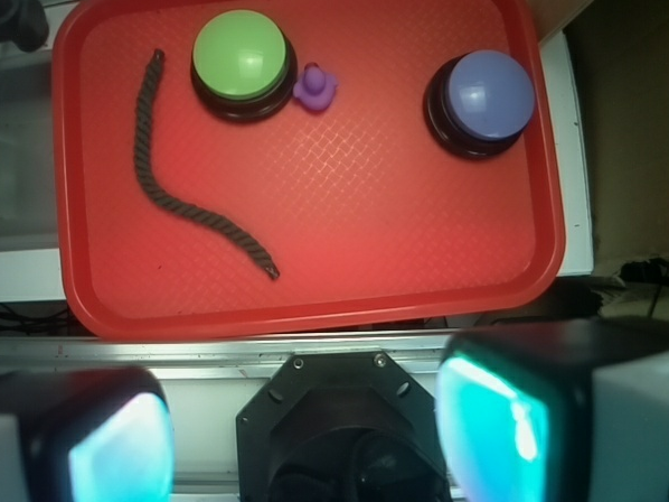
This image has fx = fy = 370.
- How far is the purple-topped button at (481, 98) from where the picture was taken (cm)?
- It's 28.3 centimetres away.
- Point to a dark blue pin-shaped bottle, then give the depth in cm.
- This photo doesn't show any dark blue pin-shaped bottle.
- What's the distance to the spot at (220, 29) from the camera position (cm)?
- Around 26.2 centimetres.
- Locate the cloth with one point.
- I can't spot any cloth.
- Point to the green button, then give the depth in cm.
- (241, 56), 26.2 centimetres
- Say whether the small purple duck at (316, 86) is located less than 40 centimetres from the camera that shot this. Answer yes or no.
- Yes.
